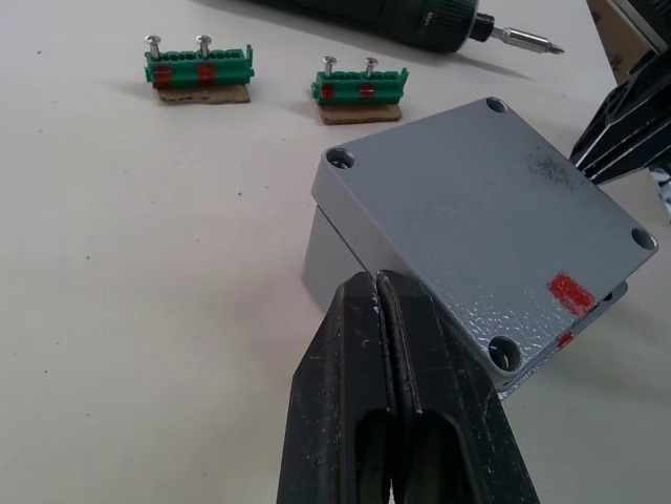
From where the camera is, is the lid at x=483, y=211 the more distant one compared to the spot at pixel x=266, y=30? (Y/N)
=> N
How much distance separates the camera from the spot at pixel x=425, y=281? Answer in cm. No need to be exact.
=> 9
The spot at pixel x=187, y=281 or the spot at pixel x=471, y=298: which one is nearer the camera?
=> spot at pixel x=471, y=298
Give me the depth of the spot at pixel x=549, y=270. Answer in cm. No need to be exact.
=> 10
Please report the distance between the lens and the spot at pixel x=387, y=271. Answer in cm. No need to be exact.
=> 10
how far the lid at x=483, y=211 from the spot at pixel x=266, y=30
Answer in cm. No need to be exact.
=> 19
